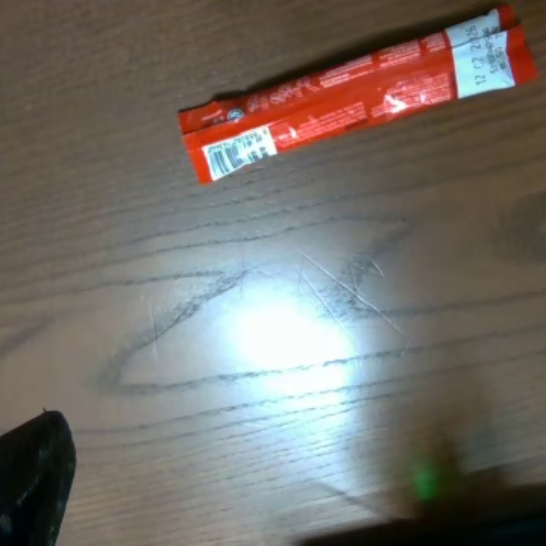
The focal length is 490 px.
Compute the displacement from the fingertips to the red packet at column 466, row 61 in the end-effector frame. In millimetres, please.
Right by 65 mm, then up by 66 mm, then forward by 158 mm

